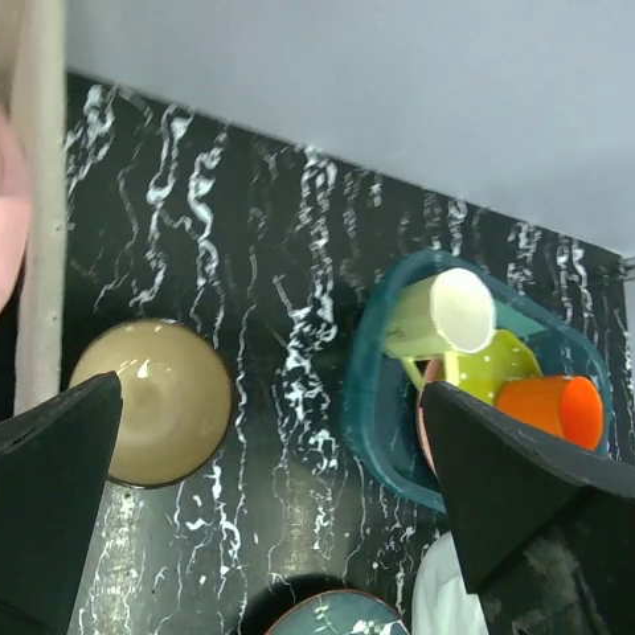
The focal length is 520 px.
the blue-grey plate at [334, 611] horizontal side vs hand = right
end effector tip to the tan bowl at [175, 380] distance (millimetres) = 288
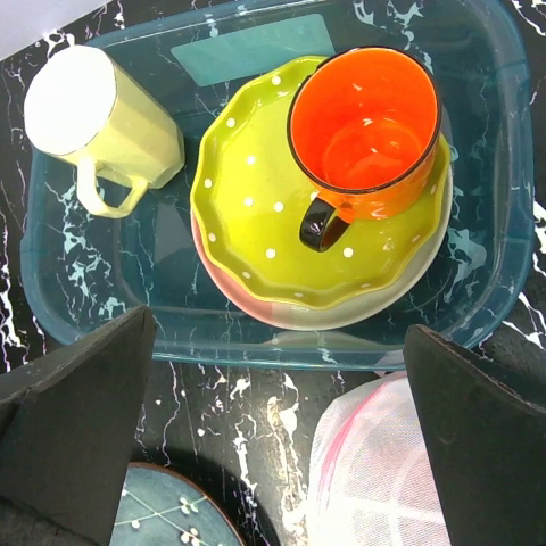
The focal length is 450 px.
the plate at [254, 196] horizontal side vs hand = left
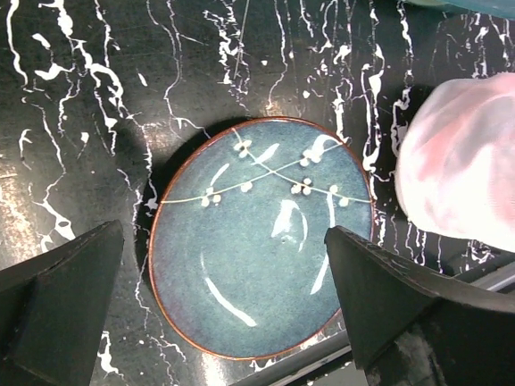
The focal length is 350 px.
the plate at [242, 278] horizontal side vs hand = right
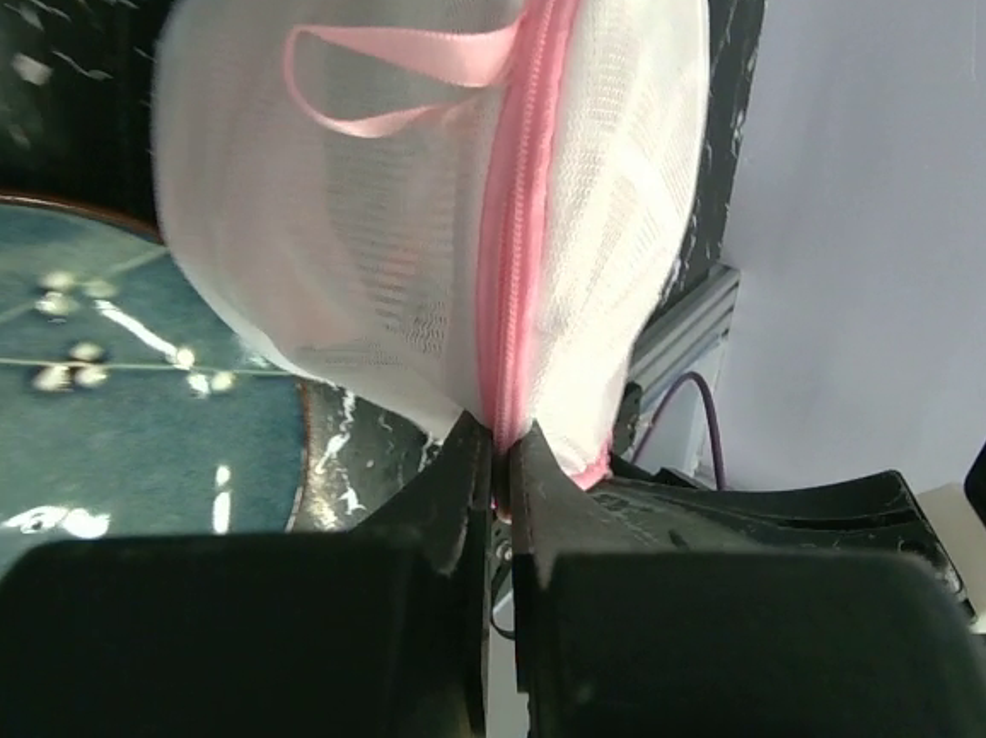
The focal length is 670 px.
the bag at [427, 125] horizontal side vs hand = left
